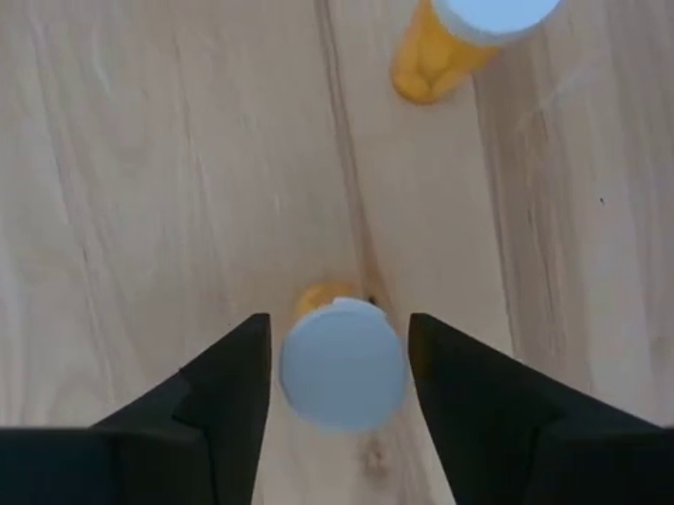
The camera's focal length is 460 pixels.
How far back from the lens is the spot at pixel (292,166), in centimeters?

15.0 cm

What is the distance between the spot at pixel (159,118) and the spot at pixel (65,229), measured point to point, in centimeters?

4.9 cm

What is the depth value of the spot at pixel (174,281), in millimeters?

149 mm

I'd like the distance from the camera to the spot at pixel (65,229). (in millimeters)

145 mm

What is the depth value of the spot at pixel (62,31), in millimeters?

142 mm

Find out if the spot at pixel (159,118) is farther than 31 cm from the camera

no

